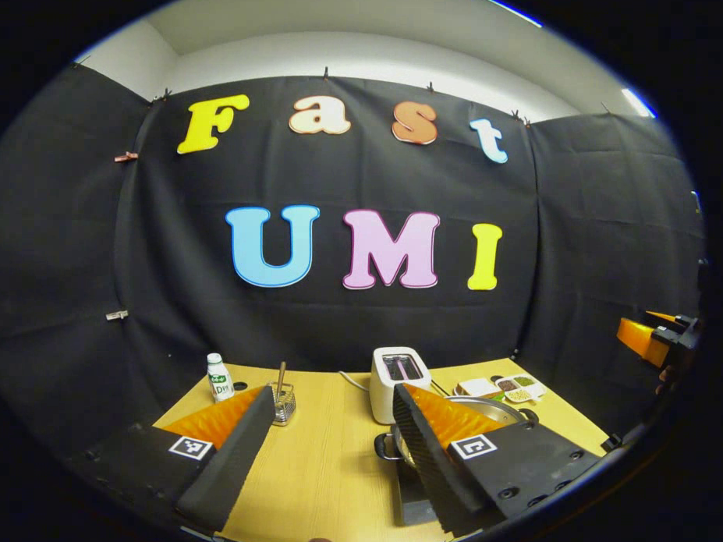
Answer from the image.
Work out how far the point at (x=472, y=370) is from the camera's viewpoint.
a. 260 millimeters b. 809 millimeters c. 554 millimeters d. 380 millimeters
b.
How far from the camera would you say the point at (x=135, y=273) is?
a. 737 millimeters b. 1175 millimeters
a.
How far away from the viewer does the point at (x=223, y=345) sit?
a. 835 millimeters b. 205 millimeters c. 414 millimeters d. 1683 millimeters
a.
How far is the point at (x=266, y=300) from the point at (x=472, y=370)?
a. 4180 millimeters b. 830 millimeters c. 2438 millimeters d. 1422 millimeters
b.
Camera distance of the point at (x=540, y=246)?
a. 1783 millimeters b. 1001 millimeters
b.
